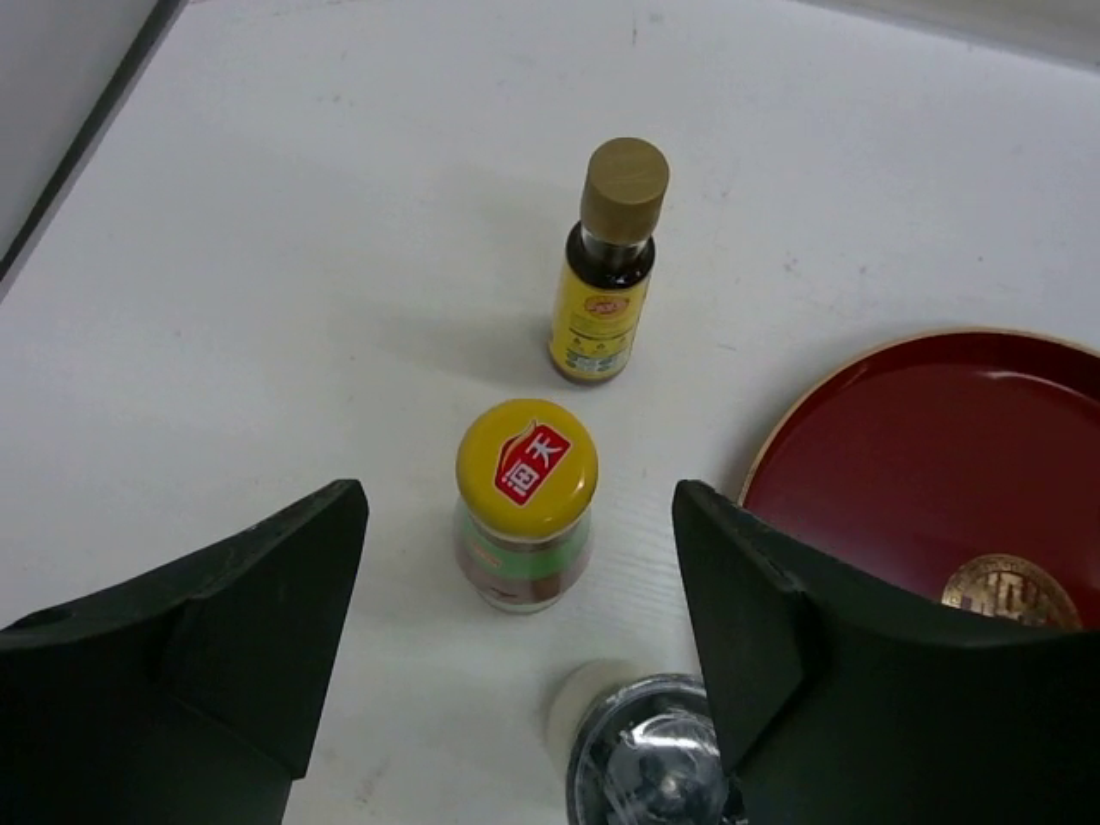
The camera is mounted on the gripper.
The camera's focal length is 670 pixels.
From where the camera stands, is the sauce bottle at <609, 244> or the yellow label at <593, 318> closer?
The sauce bottle
How distant is the sauce bottle at <609, 244> from the yellow label at <593, 318>, in m?
0.049 metres
Judging by the image, how wide do you think the sauce bottle at <609, 244> is, in m?
0.035 metres
